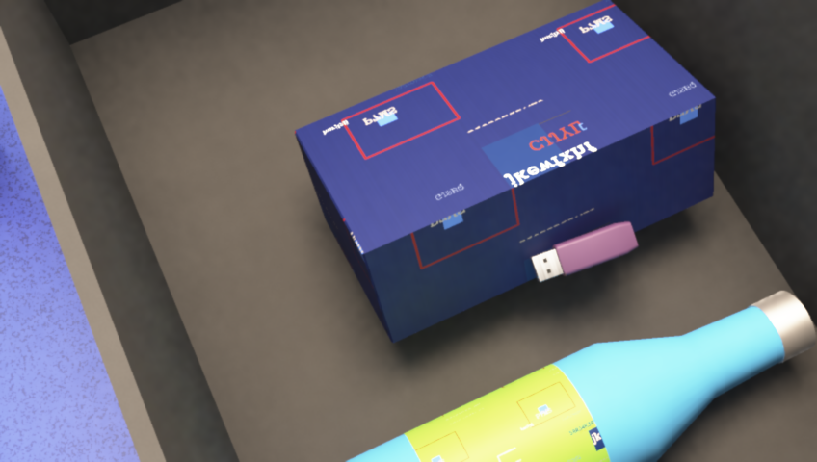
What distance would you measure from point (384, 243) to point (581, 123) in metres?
0.107

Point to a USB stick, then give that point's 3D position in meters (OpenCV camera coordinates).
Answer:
[585,251], at (0.082, 0.010, 0.496)

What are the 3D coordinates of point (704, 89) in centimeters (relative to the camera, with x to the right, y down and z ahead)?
(13.4, -6.4, 48.5)

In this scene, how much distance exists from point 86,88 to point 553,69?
0.259 metres

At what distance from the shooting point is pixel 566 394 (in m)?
0.468

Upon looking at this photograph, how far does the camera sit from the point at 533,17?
0.610 meters

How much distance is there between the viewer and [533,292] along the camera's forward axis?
54.7 cm

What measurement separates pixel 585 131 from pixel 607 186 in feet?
0.093

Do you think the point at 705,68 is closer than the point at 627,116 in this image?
No

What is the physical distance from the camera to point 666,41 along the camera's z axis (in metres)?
0.561

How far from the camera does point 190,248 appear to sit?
22.08 inches

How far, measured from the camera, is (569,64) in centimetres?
51.5

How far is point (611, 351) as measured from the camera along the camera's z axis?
0.480 m

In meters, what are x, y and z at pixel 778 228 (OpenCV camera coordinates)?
(0.183, -0.001, 0.530)

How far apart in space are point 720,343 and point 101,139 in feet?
1.050

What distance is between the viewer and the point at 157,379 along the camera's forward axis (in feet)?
1.176

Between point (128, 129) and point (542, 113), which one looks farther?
point (128, 129)

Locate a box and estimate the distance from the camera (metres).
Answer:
[508, 162], 0.477 metres
